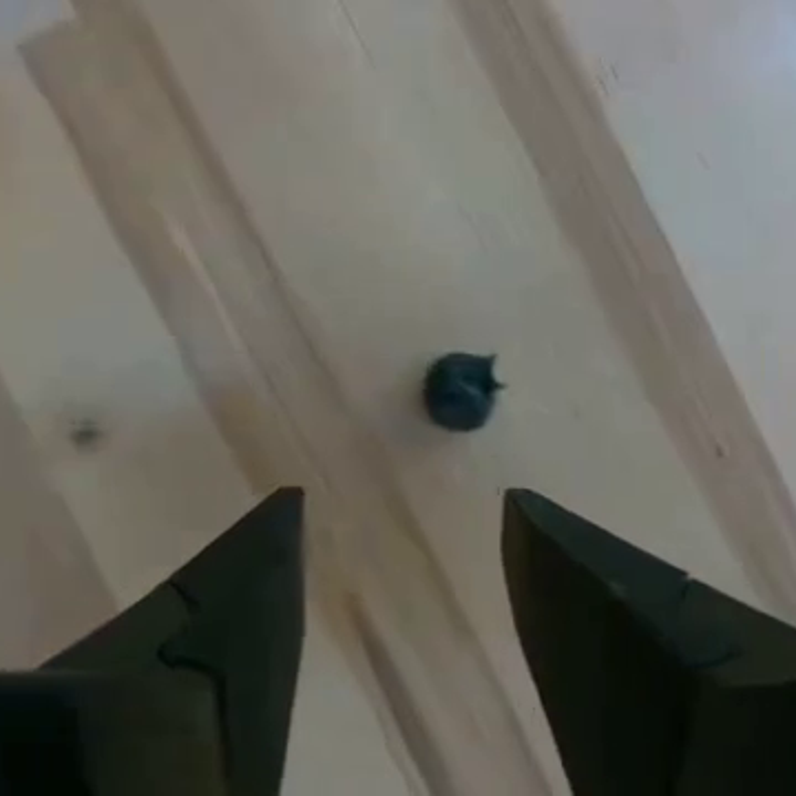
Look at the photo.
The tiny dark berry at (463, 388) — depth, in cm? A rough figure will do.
15

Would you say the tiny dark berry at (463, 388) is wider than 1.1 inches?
no

